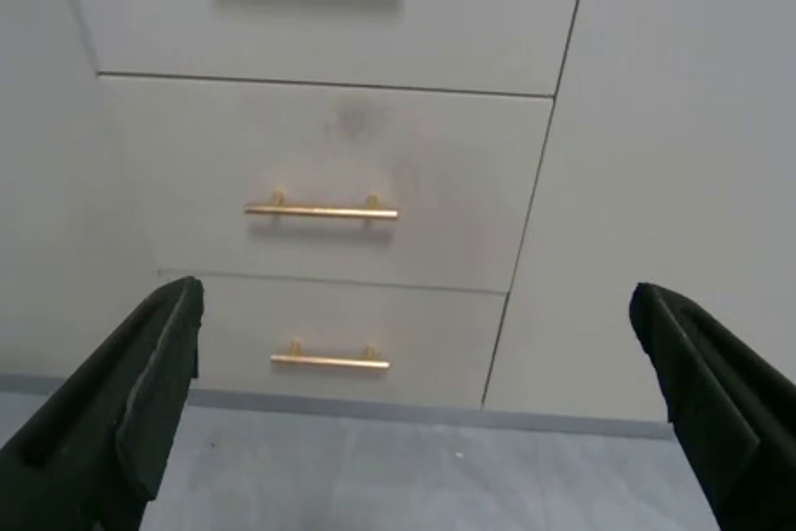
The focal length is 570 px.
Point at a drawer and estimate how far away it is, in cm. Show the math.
Pixel: (229, 141)
Edge pixels: (131, 173), (529, 195)
Apparent size = √((529 − 131)² + (195 − 173)²) = 399 px
Actual size ≈ 39.6 cm
Depth = focal length × actual size / apparent size = 570 × 39.6 / 399 = 56.6 cm
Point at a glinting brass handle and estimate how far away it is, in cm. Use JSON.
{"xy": [274, 207], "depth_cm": 57.7}
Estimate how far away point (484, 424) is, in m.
0.839
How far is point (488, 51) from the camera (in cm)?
46.6
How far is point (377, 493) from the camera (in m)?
0.762
